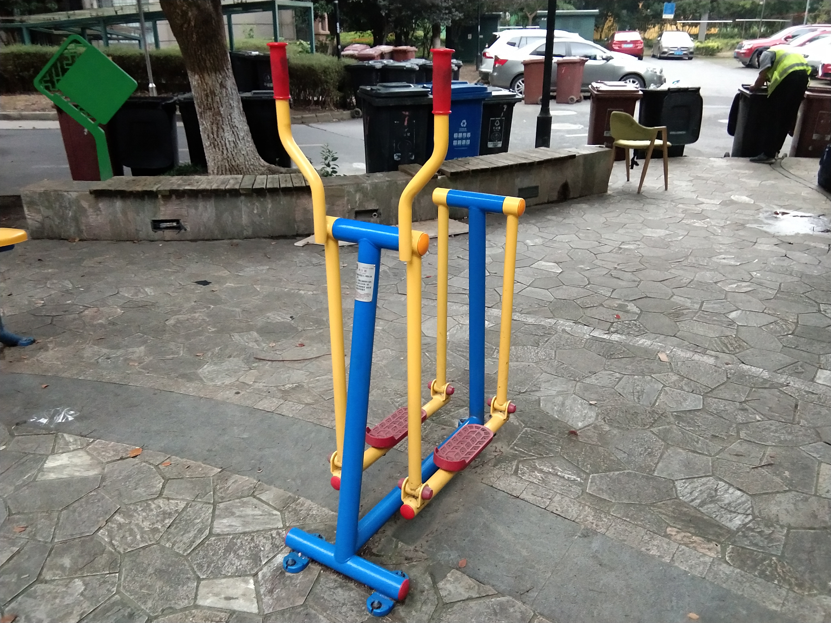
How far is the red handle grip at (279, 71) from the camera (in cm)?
198.5
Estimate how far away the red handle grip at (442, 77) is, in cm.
177.0
